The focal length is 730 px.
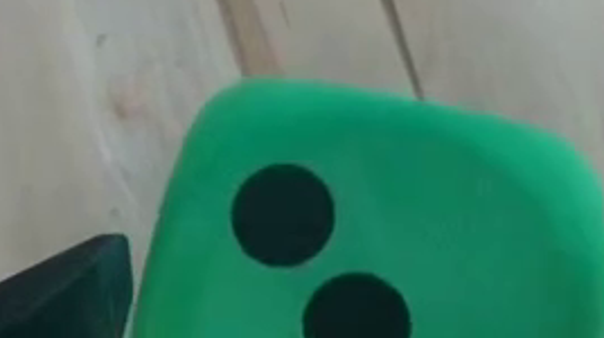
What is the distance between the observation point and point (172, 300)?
0.122 metres

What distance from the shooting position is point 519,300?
117 mm

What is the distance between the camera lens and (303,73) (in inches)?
8.00

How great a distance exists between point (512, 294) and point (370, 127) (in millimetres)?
35

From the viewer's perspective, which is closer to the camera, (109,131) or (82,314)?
(82,314)

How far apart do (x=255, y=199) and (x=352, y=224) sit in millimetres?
16

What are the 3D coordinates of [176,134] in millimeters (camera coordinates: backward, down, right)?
(-205, -10, -34)

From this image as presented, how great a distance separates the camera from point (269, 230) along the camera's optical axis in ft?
0.398

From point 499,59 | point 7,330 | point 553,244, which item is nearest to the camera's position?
point 7,330

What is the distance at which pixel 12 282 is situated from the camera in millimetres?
89

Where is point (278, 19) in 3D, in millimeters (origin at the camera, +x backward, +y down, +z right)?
(-205, -42, -6)

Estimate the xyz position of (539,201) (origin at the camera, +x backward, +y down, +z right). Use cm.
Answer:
(-11.7, 0.5, 3.9)

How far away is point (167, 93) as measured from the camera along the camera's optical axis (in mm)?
206

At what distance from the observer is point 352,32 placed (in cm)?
20.3

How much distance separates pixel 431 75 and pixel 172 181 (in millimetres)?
97

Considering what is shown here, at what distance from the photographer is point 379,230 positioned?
120mm

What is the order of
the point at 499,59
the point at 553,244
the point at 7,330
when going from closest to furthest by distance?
the point at 7,330
the point at 553,244
the point at 499,59

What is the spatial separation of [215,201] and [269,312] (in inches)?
0.79

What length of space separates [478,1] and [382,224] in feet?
0.341

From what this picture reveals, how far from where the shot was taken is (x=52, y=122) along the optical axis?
20.8 centimetres

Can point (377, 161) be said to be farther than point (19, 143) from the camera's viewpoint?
No
